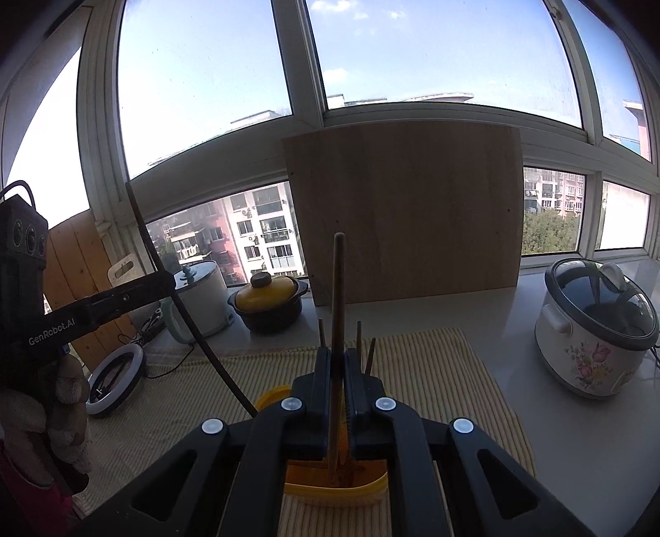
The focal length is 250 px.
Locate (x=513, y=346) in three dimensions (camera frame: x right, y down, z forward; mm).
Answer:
(352, 115, 391)

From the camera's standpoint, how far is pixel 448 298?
0.57m

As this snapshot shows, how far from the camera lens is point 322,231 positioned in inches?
21.81

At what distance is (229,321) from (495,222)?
0.70 metres

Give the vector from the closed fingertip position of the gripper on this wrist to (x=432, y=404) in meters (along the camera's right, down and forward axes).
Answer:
(0.152, 0.141, 0.206)

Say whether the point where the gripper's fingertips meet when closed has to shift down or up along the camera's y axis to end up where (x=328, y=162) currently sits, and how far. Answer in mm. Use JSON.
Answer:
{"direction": "up", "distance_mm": 297}

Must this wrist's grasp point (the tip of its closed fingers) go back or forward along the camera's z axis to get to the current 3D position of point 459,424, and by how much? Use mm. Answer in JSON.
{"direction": "back", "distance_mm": 65}

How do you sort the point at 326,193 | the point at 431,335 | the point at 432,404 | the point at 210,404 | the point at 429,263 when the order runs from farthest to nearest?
the point at 429,263
the point at 326,193
the point at 431,335
the point at 210,404
the point at 432,404

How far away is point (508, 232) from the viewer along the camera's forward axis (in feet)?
1.63

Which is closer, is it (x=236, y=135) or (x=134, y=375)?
(x=134, y=375)

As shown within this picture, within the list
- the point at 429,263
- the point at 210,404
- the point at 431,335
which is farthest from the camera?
the point at 429,263

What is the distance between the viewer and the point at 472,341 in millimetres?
435

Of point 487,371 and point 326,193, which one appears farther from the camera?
point 326,193

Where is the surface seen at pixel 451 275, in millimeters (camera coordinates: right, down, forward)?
(288, -28, 564)

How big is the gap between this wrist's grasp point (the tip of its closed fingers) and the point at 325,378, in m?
0.04

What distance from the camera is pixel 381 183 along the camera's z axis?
491mm

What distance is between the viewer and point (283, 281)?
1.900 ft

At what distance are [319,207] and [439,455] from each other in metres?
0.52

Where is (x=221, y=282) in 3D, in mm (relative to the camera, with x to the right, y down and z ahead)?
(-283, -13, 609)

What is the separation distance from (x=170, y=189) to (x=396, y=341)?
0.69 metres

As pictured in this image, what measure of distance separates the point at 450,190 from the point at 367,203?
18.5 centimetres

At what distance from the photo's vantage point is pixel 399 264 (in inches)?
22.35

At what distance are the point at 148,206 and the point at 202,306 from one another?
37.4 cm

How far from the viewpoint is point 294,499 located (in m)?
0.24

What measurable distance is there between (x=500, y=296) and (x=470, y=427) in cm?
59.9

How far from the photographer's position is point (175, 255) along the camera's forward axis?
0.74m
